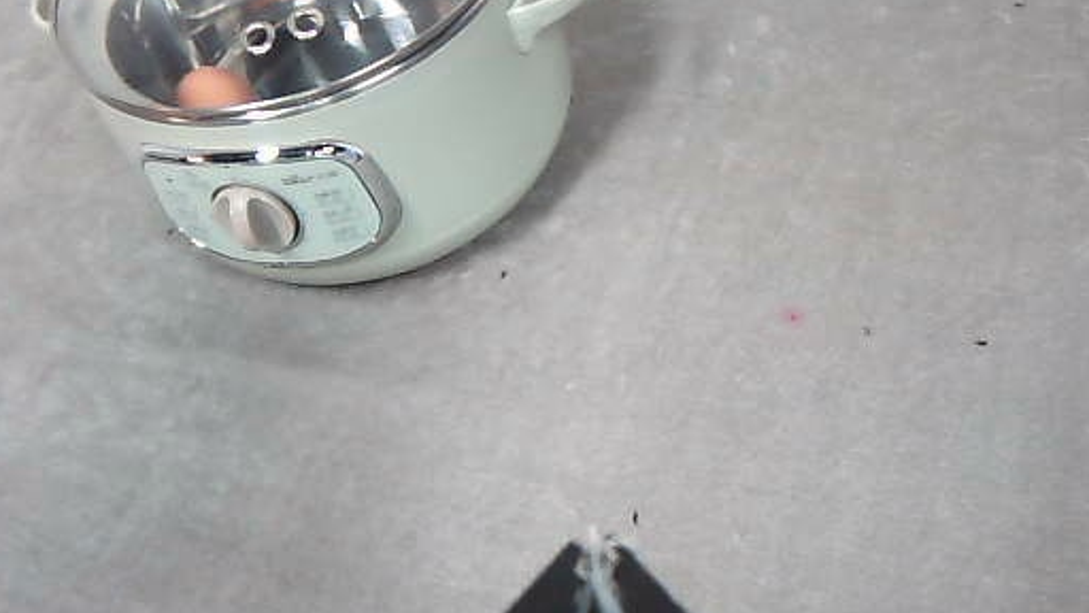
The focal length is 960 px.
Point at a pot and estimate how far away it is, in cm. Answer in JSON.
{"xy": [320, 56], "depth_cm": 56.3}
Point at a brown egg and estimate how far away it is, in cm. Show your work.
Position in the image: (207, 88)
Edge pixels: (177, 87), (252, 87)
Span in pixels = 252 − 177 = 75 px
Actual span ≈ 4.1 cm
Distance = focal length × actual span ÷ span in pixels = 960 × 4.1 ÷ 75 = 52.5 cm
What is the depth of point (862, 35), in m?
0.58
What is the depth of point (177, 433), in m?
0.50
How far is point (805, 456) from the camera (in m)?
0.44
